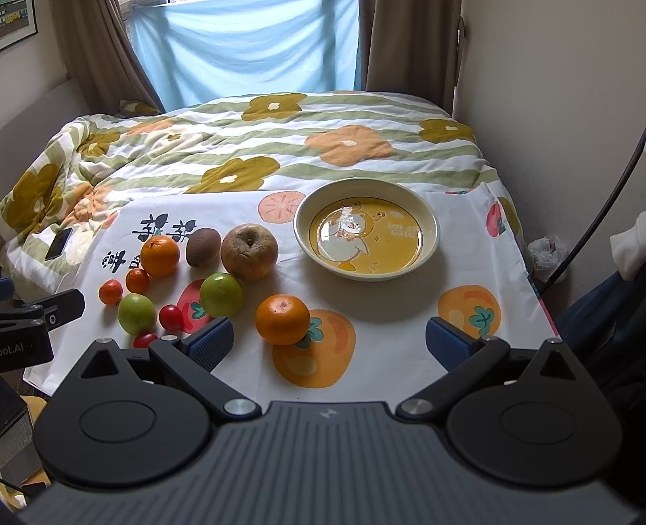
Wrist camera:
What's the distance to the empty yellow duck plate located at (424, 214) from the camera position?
16.5 inches.

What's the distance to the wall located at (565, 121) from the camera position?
24.3 inches.

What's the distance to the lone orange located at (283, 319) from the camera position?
11.5 inches.

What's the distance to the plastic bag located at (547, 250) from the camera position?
29.0 inches.

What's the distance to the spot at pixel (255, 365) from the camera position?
11.8 inches.

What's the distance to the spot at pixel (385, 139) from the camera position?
38.5 inches.

